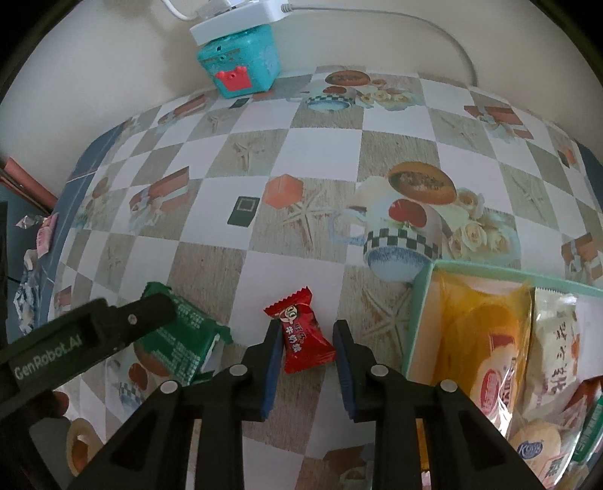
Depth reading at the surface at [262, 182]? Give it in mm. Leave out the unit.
172
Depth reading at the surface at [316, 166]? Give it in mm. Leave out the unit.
168
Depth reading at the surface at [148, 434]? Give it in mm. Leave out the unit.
43
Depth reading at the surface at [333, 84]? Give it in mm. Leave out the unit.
207
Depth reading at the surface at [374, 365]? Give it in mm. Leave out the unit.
80
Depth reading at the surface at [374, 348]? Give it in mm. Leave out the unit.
122
